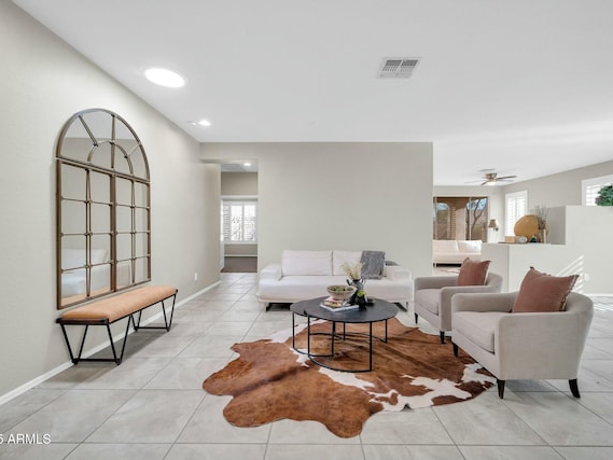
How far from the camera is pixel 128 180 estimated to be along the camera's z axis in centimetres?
351

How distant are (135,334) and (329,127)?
12.6 ft

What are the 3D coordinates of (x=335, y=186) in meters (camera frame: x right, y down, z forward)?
(0.55, -0.79, 5.45)

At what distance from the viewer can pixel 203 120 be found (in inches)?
175

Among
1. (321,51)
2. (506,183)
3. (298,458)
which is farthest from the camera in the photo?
(506,183)

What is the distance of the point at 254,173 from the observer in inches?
361

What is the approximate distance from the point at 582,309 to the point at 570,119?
11.2 feet

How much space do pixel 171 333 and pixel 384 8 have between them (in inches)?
149

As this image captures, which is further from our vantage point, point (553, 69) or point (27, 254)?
point (553, 69)

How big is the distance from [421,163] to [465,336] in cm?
359

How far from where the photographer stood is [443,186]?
10635 mm

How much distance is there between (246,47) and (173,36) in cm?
58

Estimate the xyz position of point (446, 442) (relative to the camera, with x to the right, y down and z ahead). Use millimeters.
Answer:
(818, 1234, 1697)

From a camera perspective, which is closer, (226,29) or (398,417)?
(398,417)

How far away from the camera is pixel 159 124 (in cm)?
421

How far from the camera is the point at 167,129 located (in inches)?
174

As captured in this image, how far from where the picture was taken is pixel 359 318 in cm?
261

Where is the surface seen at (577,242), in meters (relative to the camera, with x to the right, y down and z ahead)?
(4.73, 0.22, 4.99)

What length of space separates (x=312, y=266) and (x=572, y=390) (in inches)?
136

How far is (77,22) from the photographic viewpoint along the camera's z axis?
2.40m

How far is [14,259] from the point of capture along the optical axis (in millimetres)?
2245

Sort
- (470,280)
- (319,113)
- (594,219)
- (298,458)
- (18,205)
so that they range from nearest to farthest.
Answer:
(298,458) < (18,205) < (470,280) < (319,113) < (594,219)

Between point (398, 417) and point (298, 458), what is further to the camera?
point (398, 417)
